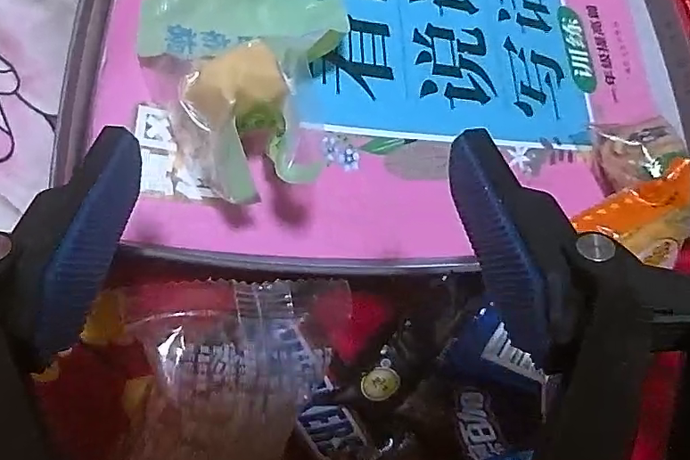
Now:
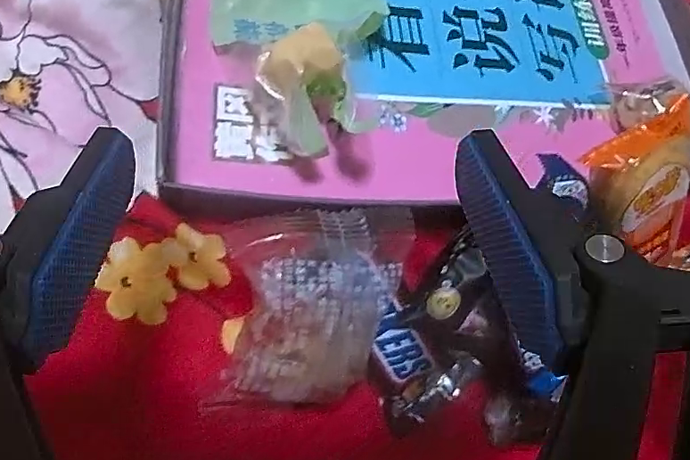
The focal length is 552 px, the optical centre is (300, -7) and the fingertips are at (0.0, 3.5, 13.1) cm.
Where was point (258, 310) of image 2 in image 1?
[155, 393]
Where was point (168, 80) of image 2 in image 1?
[76, 96]
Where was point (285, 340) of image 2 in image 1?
[184, 430]
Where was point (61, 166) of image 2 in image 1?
out of view
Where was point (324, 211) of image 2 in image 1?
[241, 282]
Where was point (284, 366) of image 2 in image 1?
[184, 454]
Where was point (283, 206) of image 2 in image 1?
[195, 268]
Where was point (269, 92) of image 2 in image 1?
[194, 120]
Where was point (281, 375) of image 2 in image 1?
out of view
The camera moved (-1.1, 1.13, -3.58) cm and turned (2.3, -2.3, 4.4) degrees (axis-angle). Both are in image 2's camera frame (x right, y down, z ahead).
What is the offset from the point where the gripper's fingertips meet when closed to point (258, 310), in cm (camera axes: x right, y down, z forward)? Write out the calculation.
Same point in image 1: (155, 393)
Lens distortion: too large to triangulate
Depth ≈ 13.5 cm
Right of the camera ≈ -1.2 cm
Down from the camera ≈ 8.8 cm
Offset = (right, down, depth) - fingertips = (-1.2, 8.8, 13.5) - (0.0, 3.5, 13.1) = (-1.2, 5.3, 0.4) cm
If I closed now, would that point be between the fingertips? no
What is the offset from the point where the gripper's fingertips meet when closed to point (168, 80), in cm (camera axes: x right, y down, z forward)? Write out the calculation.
Same point in image 1: (76, 96)
Lens distortion: too large to triangulate
Depth ≈ 18.1 cm
Right of the camera ≈ -4.5 cm
Down from the camera ≈ 3.0 cm
Offset = (right, down, depth) - fingertips = (-4.5, 3.0, 18.1) - (0.0, 3.5, 13.1) = (-4.5, -0.5, 5.0) cm
If I closed now, would that point be between the fingertips? no
